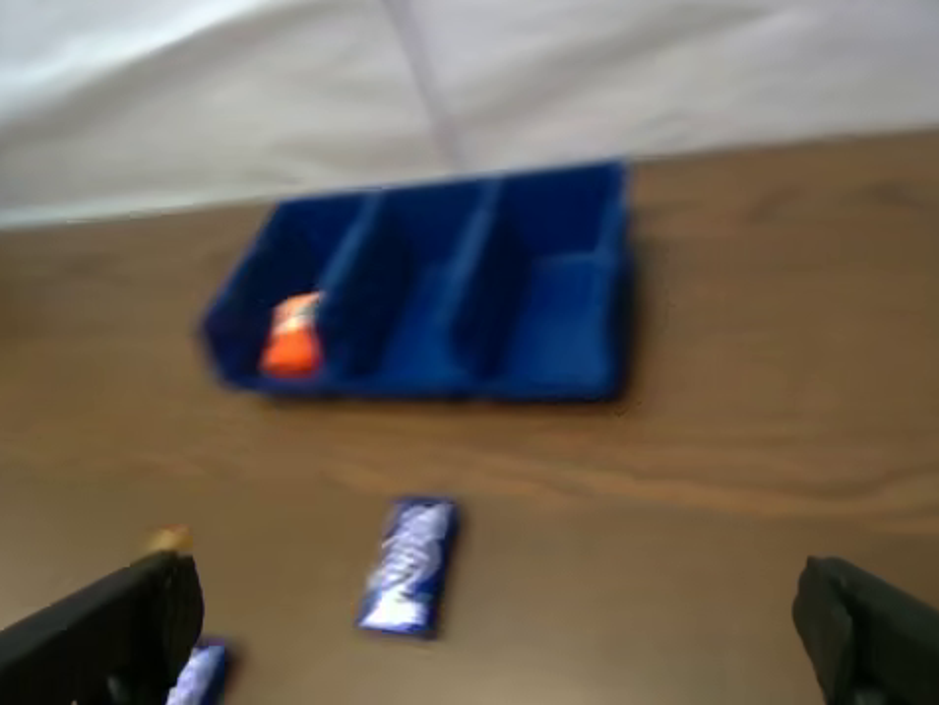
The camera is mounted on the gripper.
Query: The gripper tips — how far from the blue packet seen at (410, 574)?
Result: 0.267 meters
